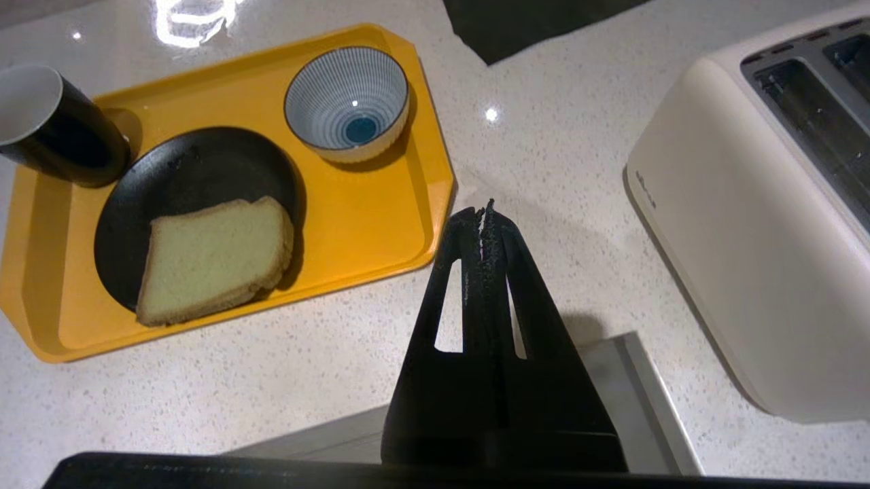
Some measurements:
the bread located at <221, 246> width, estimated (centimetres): 13.3
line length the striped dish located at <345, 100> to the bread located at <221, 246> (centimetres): 18.3
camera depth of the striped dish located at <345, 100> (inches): 17.2
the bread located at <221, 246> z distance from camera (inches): 15.1
